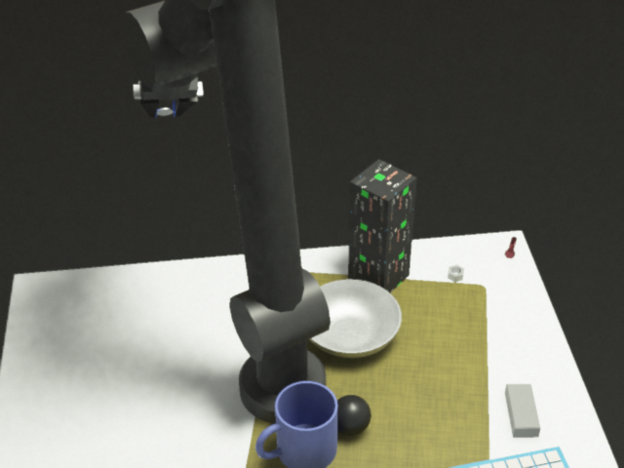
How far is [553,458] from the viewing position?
4.543 ft

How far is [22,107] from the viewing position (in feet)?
10.849

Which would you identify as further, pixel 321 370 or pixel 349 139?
pixel 349 139

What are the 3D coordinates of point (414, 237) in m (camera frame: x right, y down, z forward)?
(0.285, 0.009, 2.819)

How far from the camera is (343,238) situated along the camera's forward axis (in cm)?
281.9

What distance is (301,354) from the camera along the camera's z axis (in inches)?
55.59

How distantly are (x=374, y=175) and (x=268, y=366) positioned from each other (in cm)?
34.1

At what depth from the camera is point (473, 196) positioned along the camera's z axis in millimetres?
2949

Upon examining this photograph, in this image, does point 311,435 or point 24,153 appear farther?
point 24,153

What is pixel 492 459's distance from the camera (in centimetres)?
138.8

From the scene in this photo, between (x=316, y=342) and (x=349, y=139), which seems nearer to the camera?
(x=316, y=342)

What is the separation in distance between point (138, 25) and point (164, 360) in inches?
21.67

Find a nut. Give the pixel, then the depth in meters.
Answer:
[455,270], 1.679 meters

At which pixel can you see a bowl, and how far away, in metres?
(358, 319), 1.600 metres

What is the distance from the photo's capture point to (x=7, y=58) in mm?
3533

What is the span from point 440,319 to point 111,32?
2.406m

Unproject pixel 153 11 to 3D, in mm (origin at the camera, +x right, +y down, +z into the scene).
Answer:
(-192, -270, 1232)

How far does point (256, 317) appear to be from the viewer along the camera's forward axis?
4.364 ft

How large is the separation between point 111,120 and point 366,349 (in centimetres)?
192.2
